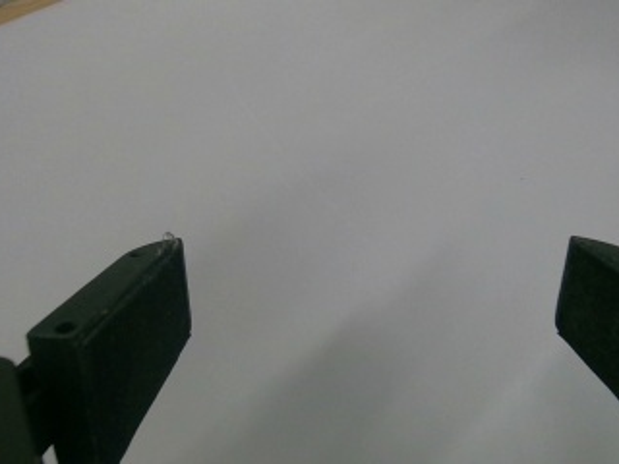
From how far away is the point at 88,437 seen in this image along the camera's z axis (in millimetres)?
61

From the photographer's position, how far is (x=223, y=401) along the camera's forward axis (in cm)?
14.2

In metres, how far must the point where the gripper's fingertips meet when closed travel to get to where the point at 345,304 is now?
0.049

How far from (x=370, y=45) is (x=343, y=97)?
0.050m

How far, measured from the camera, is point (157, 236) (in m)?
0.185

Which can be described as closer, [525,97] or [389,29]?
[525,97]

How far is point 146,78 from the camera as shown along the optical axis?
253mm

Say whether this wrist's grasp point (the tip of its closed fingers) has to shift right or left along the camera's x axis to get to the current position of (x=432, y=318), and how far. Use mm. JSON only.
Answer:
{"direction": "right", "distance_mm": 29}

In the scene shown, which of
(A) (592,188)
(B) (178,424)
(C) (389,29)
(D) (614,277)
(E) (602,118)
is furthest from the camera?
(C) (389,29)

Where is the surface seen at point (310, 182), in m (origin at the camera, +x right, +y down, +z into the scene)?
(0.001, -0.023, 0.192)

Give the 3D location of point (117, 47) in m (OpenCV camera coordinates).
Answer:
(-0.126, -0.121, 0.277)

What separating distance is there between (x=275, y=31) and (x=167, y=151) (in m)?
0.113

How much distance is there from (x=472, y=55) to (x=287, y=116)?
4.39 inches

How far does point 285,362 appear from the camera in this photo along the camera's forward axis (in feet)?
0.481

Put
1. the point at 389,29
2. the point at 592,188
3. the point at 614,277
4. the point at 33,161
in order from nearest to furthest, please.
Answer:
the point at 614,277 < the point at 592,188 < the point at 33,161 < the point at 389,29

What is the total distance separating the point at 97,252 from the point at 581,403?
0.626ft

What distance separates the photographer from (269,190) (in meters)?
0.192

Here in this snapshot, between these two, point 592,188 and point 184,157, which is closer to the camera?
point 592,188

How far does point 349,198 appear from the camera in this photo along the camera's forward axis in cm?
18.5

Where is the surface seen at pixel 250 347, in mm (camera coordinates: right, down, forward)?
(-21, 41, 151)

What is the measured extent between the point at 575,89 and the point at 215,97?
0.190 meters

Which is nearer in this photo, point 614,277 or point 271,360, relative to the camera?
point 614,277

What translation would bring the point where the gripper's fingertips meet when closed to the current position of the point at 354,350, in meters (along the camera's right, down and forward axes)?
(0.001, 0.035, 0.034)

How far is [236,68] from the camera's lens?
24.9 cm

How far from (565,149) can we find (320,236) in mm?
120

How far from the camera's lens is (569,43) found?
0.747 ft

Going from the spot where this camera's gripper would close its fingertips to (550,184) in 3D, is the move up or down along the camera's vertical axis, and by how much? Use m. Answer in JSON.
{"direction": "up", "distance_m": 0.027}
